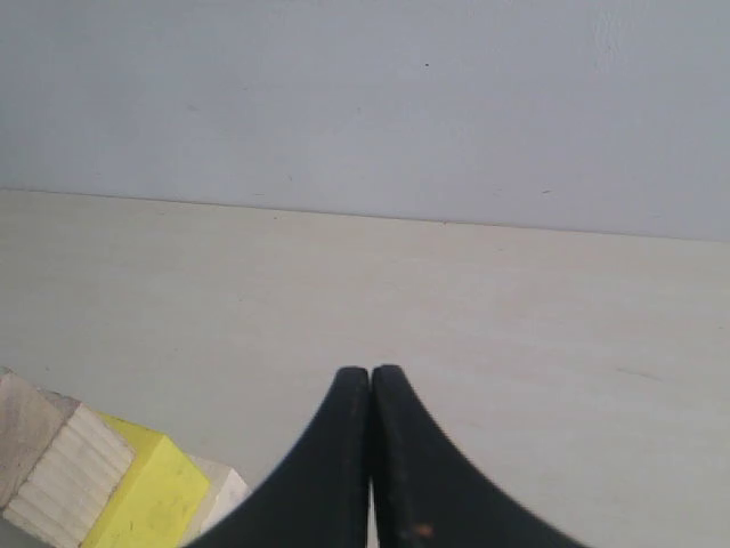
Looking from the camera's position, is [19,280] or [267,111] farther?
[19,280]

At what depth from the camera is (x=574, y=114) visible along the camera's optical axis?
450mm

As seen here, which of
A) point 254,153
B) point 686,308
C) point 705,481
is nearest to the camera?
point 705,481

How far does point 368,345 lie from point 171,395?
0.555ft

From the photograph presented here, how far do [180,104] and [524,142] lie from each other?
34.6 cm

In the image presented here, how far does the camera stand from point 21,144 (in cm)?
72.4

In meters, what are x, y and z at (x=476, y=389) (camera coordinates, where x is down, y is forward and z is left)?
(0.107, 0.432, -0.086)

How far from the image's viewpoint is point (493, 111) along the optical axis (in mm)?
471

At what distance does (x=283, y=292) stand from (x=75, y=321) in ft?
0.671

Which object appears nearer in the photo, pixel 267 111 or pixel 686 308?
pixel 686 308

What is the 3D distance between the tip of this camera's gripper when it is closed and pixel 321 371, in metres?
0.356

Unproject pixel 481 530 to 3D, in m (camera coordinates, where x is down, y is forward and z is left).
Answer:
(0.031, 0.063, -0.013)

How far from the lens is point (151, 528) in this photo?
0.282m

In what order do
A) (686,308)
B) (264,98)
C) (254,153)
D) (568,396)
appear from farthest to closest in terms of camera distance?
(254,153) > (264,98) > (686,308) > (568,396)

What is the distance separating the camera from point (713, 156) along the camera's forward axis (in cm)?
43.8

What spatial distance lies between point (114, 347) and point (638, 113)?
48.6cm

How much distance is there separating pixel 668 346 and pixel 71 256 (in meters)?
0.593

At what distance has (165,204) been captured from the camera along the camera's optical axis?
0.681 m

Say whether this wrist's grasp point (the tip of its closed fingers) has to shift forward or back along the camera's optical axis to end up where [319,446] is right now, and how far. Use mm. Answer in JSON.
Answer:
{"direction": "back", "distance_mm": 36}

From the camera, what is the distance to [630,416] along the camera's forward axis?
39.6 cm

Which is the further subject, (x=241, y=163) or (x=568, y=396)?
(x=241, y=163)

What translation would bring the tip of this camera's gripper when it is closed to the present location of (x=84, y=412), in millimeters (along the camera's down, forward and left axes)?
(35, 120, 119)

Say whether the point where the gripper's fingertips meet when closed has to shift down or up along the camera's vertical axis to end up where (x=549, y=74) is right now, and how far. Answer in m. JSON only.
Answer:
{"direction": "up", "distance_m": 0.168}

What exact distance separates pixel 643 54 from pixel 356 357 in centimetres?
31.5

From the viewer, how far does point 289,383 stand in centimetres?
46.4

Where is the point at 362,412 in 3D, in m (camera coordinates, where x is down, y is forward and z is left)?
(0.027, 0.095, 0.000)

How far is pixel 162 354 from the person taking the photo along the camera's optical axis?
50.4cm
